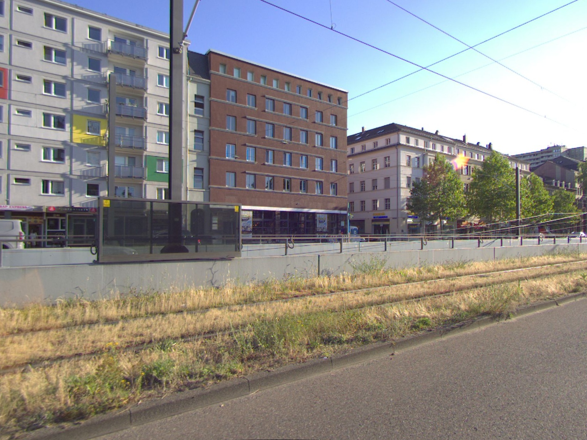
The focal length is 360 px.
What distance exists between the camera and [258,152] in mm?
43159

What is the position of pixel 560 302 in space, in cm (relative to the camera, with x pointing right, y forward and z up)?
(521, 722, -155)

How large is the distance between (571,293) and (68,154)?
3598cm

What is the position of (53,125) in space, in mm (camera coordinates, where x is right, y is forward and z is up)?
(-21067, 31144, 7940)

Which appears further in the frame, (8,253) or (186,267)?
(8,253)

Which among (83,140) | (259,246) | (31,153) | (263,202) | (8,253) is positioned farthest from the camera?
(263,202)

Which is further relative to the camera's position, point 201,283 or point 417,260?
point 417,260

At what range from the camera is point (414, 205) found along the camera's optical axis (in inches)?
2141

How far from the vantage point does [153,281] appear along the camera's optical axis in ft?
24.2

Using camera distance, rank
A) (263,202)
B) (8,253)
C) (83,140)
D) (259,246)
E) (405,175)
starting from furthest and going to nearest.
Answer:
(405,175) > (263,202) > (83,140) > (259,246) > (8,253)

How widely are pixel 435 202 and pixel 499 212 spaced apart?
67.0ft

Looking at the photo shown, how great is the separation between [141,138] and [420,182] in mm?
38844

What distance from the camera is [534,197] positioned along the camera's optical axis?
68.1 m

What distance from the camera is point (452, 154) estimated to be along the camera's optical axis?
2678 inches

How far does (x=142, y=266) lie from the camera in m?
7.26

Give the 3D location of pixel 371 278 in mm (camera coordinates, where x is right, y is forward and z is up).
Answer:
(2078, 9718, -1490)

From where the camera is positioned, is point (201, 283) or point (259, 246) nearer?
point (201, 283)

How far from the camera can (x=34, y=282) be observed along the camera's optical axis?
20.2 ft

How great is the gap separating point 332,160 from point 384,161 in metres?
16.7

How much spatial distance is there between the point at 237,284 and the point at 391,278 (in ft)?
14.2

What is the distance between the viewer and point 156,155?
119 ft

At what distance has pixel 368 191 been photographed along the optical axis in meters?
63.7

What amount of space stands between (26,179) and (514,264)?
115 feet
